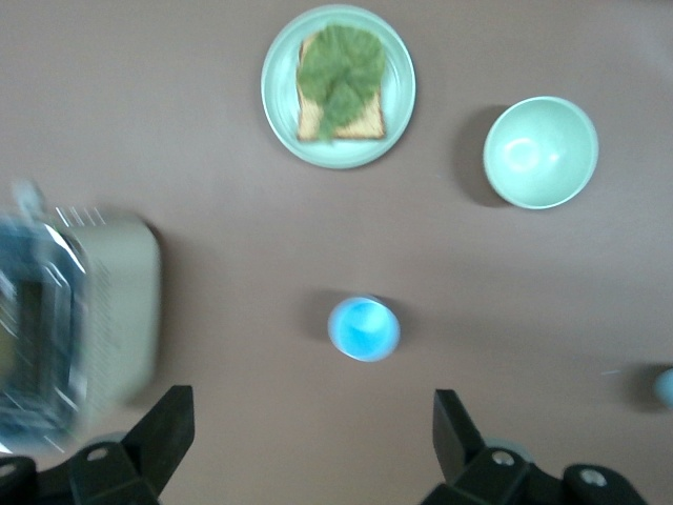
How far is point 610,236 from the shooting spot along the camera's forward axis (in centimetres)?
55.8

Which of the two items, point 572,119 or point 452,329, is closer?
point 572,119

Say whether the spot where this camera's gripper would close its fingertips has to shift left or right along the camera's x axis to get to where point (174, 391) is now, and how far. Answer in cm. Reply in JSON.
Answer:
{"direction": "left", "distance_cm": 4.9}

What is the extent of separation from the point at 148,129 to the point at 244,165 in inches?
5.61

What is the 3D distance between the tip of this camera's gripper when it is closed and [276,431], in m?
0.501

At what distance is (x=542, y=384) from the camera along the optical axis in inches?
23.19

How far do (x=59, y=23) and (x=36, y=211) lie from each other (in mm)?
285

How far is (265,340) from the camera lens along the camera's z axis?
59.7cm

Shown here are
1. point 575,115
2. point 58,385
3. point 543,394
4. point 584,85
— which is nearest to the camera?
point 58,385

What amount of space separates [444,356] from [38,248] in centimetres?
51.4

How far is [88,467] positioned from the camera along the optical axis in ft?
0.326

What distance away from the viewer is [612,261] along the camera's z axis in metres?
0.562

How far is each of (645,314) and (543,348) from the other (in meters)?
0.149

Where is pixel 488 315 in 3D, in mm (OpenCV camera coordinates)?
(212, 83, 579)

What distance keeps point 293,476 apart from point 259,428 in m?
0.093

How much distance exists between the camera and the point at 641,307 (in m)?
0.569

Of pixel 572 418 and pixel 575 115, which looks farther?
pixel 572 418

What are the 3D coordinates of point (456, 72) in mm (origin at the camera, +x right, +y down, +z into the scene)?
(156, -246, 538)

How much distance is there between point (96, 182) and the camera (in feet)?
1.888

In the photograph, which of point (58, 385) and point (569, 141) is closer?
point (58, 385)

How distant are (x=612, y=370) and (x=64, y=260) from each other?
28.05 inches

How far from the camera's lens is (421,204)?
563 mm

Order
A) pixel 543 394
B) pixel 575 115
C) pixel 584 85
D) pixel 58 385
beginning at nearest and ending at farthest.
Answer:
pixel 58 385 < pixel 575 115 < pixel 584 85 < pixel 543 394

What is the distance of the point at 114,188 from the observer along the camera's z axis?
576 millimetres

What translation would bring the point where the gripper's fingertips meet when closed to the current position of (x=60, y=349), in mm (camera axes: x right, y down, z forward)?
(-283, 35, 260)

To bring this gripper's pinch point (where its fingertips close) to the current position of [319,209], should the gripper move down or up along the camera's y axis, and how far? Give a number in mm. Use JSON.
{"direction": "up", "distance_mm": 128}

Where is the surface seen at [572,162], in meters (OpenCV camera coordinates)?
(0.298, -0.121, 0.517)
